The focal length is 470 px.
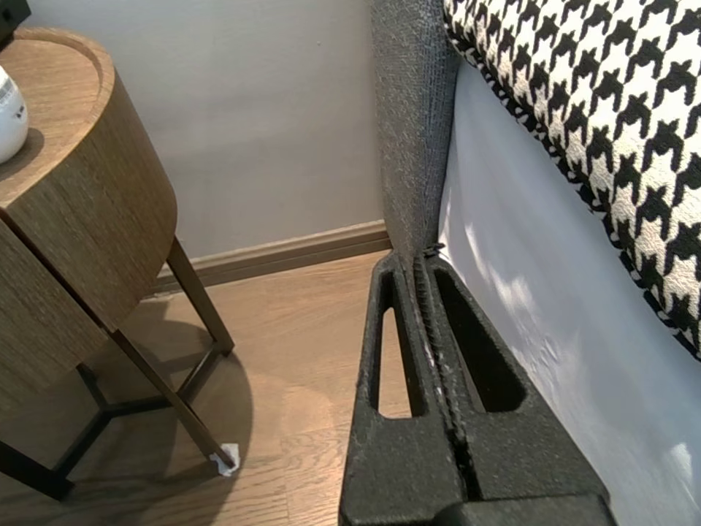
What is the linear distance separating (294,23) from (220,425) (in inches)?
26.50

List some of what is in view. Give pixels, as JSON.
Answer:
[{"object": "bed", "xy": [530, 292]}]

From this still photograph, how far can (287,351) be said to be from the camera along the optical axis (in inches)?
37.16

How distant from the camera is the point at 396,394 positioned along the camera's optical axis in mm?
759

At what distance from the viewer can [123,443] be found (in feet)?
2.771

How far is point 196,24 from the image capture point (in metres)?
0.591

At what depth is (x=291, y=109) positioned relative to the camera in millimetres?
696

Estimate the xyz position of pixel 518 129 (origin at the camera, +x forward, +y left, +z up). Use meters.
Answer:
(0.292, -0.104, 0.082)

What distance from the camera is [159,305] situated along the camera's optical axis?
42.01 inches

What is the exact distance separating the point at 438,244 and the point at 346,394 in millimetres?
429

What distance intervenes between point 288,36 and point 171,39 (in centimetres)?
15.1

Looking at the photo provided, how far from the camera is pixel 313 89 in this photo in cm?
67.4

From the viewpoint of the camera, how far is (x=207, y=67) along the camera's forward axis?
63.4cm

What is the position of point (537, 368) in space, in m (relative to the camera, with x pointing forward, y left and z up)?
(0.358, -0.141, -0.080)
